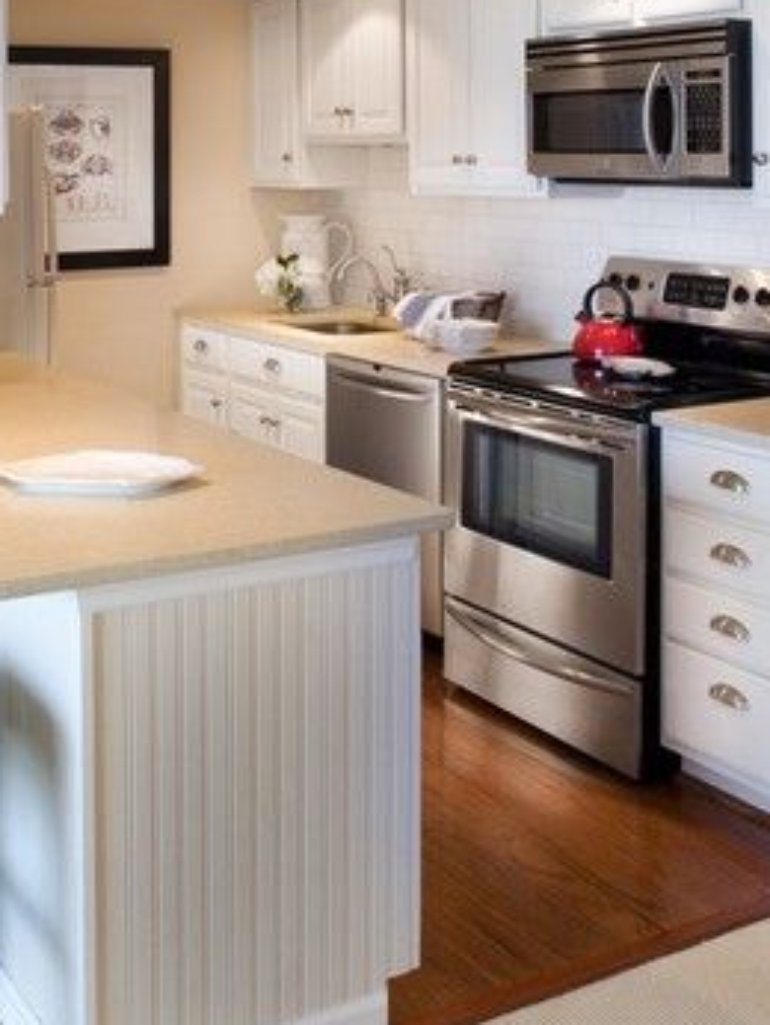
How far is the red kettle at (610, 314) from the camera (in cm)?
427.7
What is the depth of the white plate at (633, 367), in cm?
409.0
